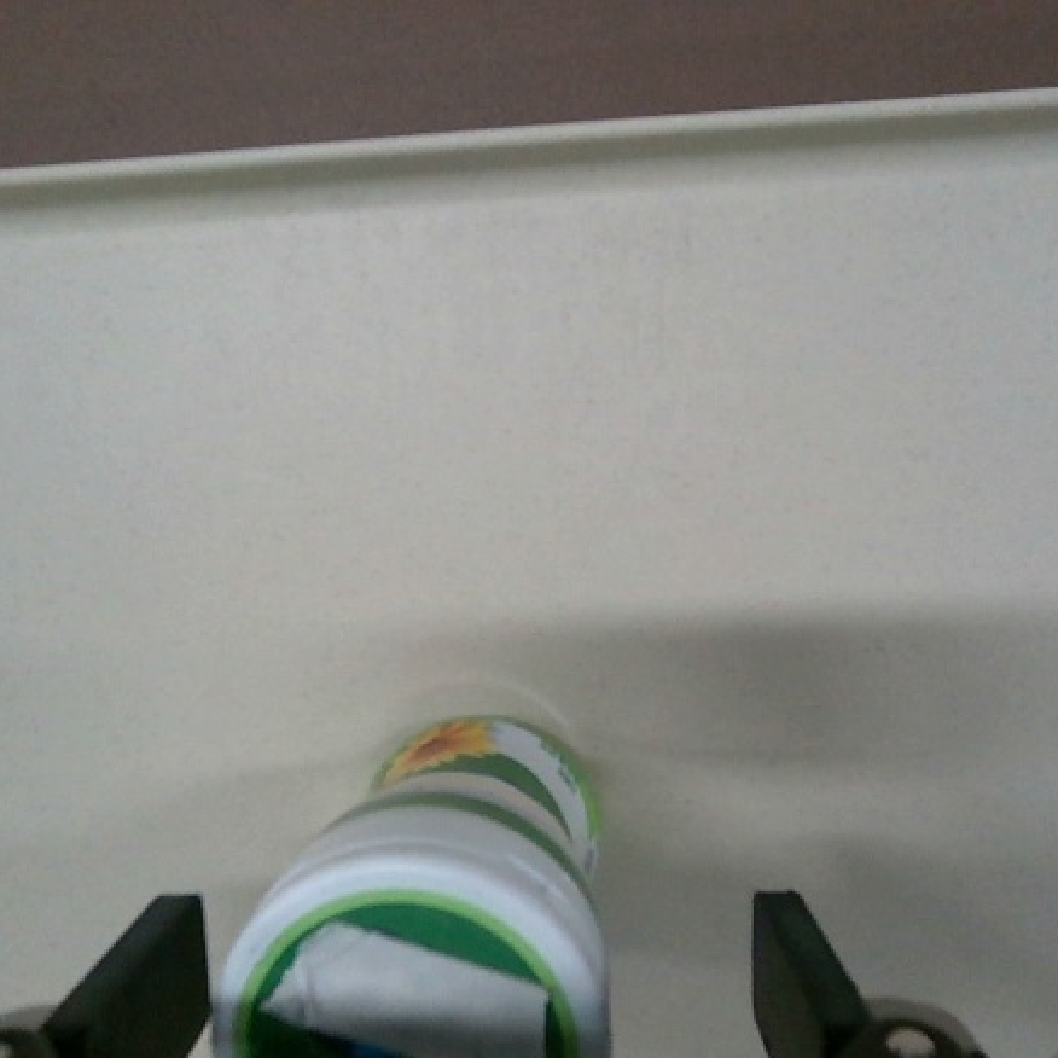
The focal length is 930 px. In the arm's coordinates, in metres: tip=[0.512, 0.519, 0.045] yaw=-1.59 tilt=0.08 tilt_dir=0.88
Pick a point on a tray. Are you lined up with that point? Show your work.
Tray: at (919, 363)
Spot straight below the gripper: (484, 900)
Offset right in the image ≈ 0.087 m
Offset up in the image ≈ 0.093 m
Image right, in the arm's axes = (cos(yaw), sin(yaw)) = (cos(-1.59), sin(-1.59)) = (-0.019, -1.000)
Image up, in the arm's axes = (-sin(yaw), cos(yaw)) = (1.000, -0.019)
Move = offset right × image right + offset up × image up = 0.087 × (-0.019, -1.000) + 0.093 × (1.000, -0.019) = (0.091, -0.089) m
New position = tip + move = (0.512, 0.519) + (0.091, -0.089) = (0.603, 0.430) m
Length of the move = √(0.091² + (-0.089)²) = 0.127 m
Lined up (within 0.02 m)? 0.127 ≥ 0.02, so no
